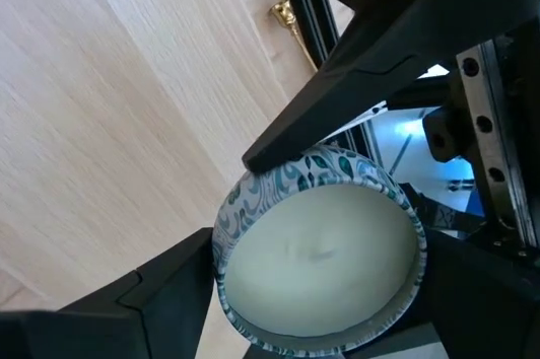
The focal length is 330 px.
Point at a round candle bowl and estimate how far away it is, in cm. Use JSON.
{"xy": [318, 260], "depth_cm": 9.6}
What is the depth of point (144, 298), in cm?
6.2
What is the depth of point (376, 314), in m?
0.102
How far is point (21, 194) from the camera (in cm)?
13.1
